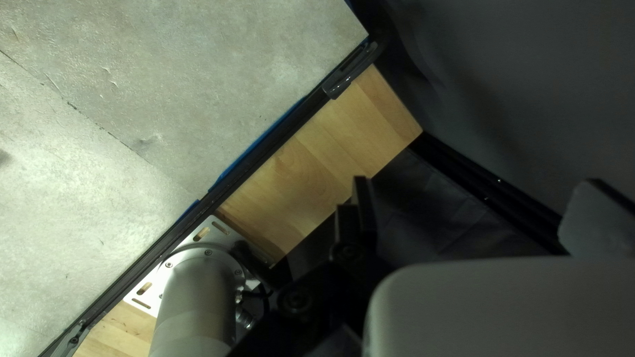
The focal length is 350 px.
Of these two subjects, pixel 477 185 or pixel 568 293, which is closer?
pixel 568 293

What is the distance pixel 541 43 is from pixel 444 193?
0.390 m

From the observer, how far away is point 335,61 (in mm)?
441

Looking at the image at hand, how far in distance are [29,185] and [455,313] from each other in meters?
0.512

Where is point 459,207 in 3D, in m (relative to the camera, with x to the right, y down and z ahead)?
(0.252, 0.049, 0.627)

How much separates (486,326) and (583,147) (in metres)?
0.384

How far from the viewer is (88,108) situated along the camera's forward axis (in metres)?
0.402

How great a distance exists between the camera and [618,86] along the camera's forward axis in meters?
0.278

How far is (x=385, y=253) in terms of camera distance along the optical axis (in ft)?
2.300

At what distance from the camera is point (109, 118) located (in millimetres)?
411

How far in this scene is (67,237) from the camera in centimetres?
45.8

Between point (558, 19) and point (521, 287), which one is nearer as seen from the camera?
point (521, 287)

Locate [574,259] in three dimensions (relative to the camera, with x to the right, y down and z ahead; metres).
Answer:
(0.060, 0.019, 0.082)

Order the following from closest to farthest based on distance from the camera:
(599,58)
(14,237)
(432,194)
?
(599,58) → (14,237) → (432,194)

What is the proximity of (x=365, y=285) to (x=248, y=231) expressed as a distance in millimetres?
438

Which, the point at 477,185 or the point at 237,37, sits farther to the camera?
the point at 477,185

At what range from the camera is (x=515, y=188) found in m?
0.574

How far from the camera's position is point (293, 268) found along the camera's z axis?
62.8 centimetres

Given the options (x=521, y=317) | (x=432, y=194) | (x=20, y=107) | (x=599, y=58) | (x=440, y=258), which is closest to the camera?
(x=521, y=317)

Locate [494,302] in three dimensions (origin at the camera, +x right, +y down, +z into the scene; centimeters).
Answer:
(3.6, 2.5, 7.1)

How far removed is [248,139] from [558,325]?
42.0cm

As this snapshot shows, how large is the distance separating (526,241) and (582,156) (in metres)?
0.178

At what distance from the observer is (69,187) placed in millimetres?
433
